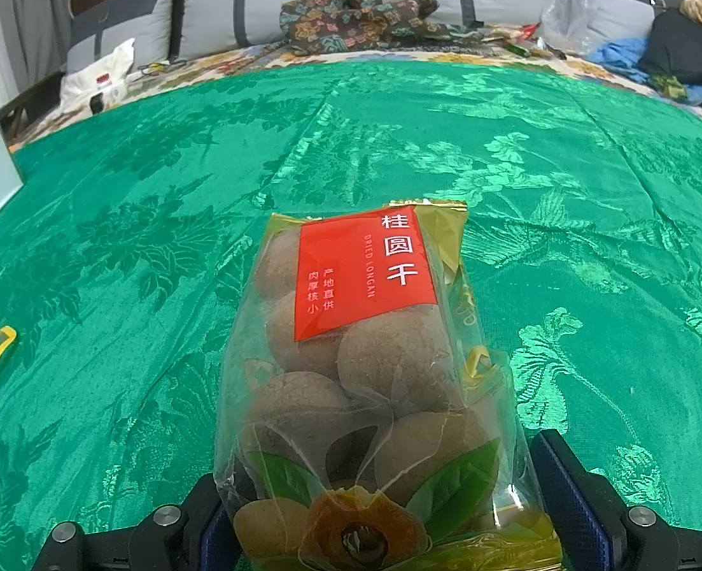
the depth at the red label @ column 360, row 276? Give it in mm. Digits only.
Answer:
98
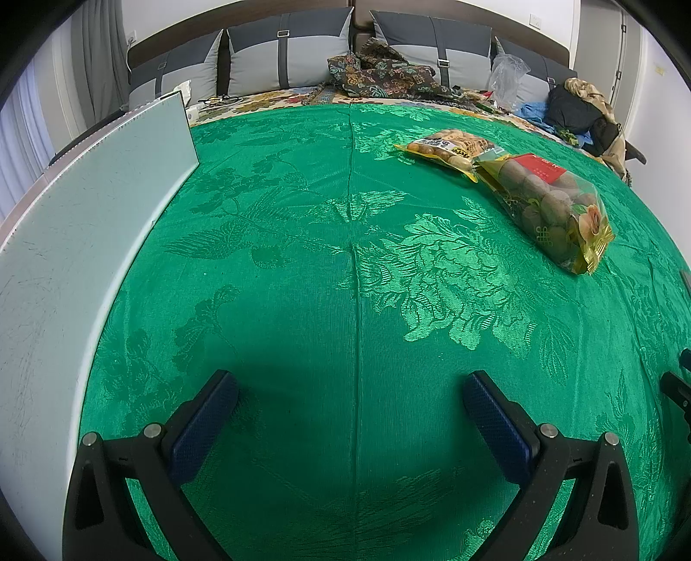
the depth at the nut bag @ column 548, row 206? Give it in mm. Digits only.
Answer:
142
